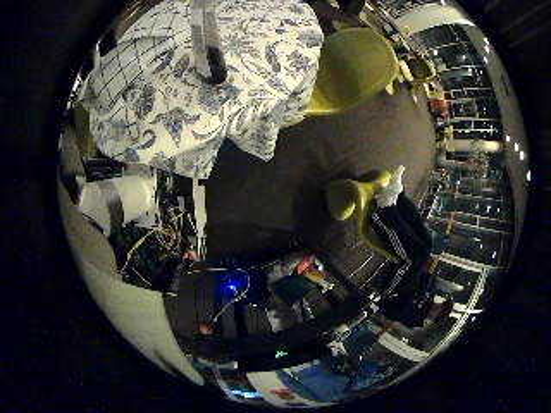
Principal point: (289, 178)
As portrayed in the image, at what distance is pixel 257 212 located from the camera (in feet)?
3.489

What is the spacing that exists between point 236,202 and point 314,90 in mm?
989

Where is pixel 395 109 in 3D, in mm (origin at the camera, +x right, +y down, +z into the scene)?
(2100, -1328, 2058)

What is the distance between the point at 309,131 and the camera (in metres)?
1.241

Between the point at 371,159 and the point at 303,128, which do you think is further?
the point at 371,159

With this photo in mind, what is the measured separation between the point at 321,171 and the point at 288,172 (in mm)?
366

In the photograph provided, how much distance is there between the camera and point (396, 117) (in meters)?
2.076

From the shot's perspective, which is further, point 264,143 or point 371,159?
point 371,159

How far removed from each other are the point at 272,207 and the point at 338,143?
987 millimetres

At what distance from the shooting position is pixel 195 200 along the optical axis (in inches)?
23.61

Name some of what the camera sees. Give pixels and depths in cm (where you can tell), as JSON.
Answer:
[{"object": "spray bottle", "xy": [359, 197]}, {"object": "dark upright post", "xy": [210, 49]}, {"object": "cloth", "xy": [288, 64], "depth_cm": 27.5}, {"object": "black-and-white patterned tablecloth", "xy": [198, 78], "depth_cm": 19.8}]

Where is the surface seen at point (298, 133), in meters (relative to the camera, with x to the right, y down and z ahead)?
(0.044, -0.377, 1.193)

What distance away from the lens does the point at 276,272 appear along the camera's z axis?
0.876 metres

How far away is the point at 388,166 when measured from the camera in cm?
192.8

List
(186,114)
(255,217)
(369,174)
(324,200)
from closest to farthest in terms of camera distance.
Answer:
1. (186,114)
2. (255,217)
3. (324,200)
4. (369,174)

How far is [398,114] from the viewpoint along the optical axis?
212.8 cm

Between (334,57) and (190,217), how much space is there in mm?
1279

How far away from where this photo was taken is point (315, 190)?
1.311 m
